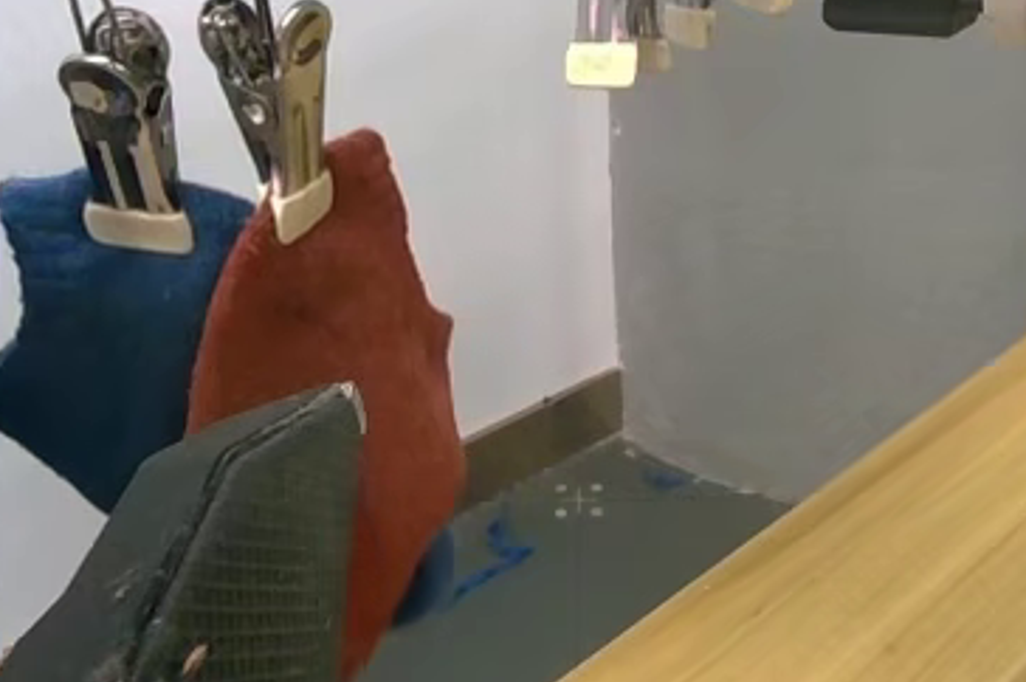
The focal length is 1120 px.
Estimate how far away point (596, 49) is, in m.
0.269
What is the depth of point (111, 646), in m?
0.063
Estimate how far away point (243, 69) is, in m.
0.262
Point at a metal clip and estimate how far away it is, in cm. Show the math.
Position in the image: (269, 66)
Opposite edges: (226, 97), (325, 57)
Size in the image = sqrt((325 - 226)^2 + (97 - 57)^2) = 107 px
True size ≈ 2.7 cm
Distance = focal length * true size / size in the image = 1120 * 2.7 / 107 = 28.3 cm
